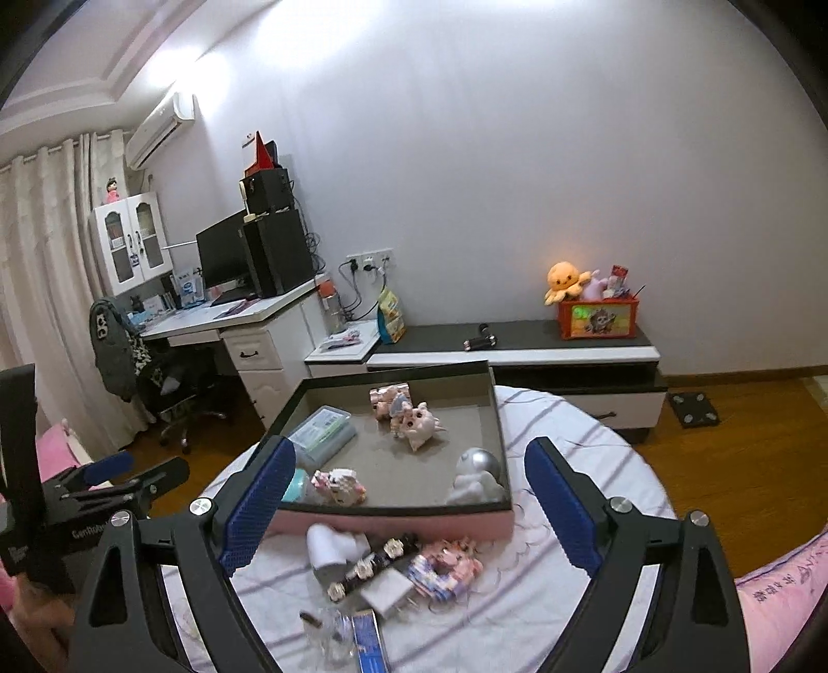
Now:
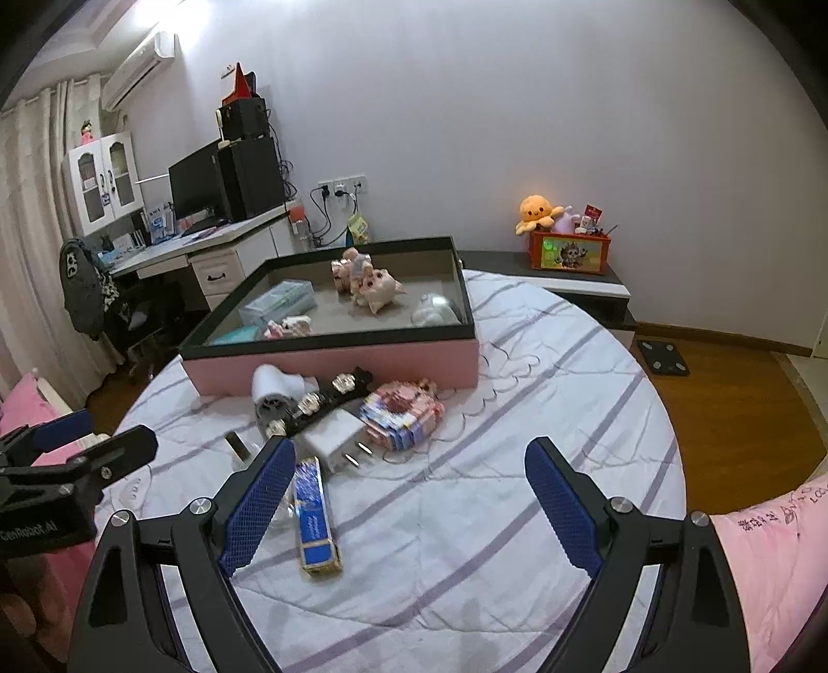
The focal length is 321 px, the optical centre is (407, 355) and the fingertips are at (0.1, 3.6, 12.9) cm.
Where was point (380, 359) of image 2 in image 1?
[425, 524]
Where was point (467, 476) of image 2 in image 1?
[499, 625]
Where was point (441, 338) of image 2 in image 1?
[481, 511]
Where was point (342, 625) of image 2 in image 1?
out of view
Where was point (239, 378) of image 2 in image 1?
[292, 524]
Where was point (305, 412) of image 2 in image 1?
[360, 576]
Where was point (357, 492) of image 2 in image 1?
[406, 635]
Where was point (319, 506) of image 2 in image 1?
[378, 653]
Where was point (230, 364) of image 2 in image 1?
[284, 516]
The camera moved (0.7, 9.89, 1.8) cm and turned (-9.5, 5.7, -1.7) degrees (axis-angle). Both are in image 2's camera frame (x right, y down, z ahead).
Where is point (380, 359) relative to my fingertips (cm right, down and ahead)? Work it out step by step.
In image 1: (425, 524)
Lens distortion: too large to triangulate
Estimated depth ≈ 24.6 cm
Right of the camera = (x - centre x) * depth / focal length = (380 - 407) * 24.6 / 321 = -2.1 cm
Down from the camera = (y - centre y) * depth / focal length = (359 - 355) * 24.6 / 321 = 0.3 cm
Offset = (right, down, depth) - fingertips = (-2.1, 0.3, 24.6) - (0.1, 3.6, 12.9) = (-2.2, -3.3, 11.7) cm
Would closing now pinch that exact spot? no
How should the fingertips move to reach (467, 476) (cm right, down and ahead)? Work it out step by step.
In image 1: (499, 625)
Lens distortion: too large to triangulate
Estimated depth ≈ 19.1 cm
Right of the camera ≈ 3.8 cm
Down from the camera ≈ 7.7 cm
Offset = (right, down, depth) - fingertips = (3.8, 7.7, 19.1) - (0.1, 3.6, 12.9) = (3.7, 4.1, 6.2) cm
Would closing now pinch that exact spot? no
